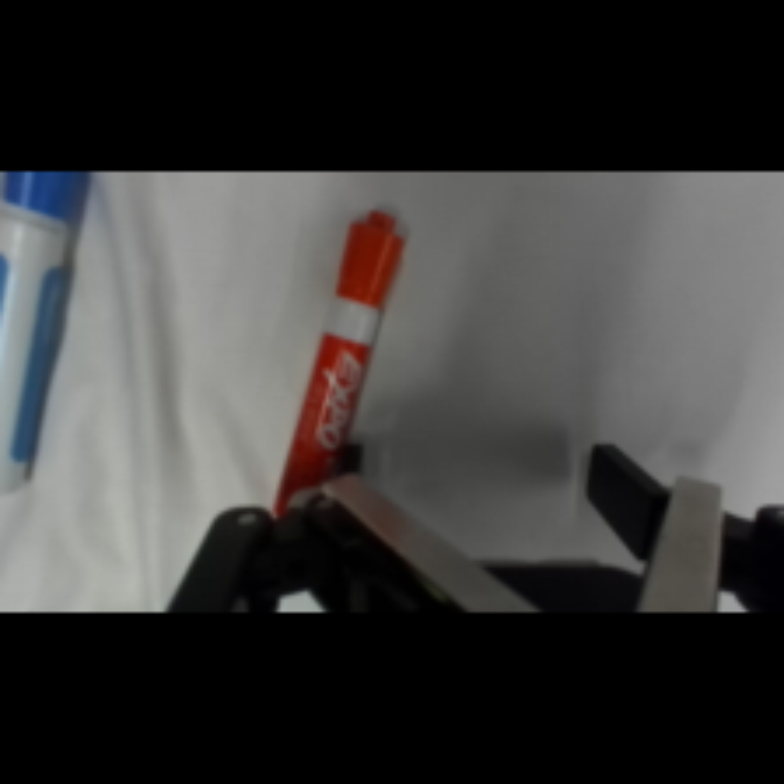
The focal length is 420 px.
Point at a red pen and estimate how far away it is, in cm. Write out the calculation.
Pixel: (372, 250)
Edge pixels: (318, 361), (362, 373)
Size in the image = √((362 - 318)² + (373 - 361)²) = 46 px
Real size ≈ 1.4 cm
Depth = focal length · real size / size in the image = 420 · 1.4 / 46 = 12.8 cm
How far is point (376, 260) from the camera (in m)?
0.131
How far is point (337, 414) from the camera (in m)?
0.133
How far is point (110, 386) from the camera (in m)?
0.139
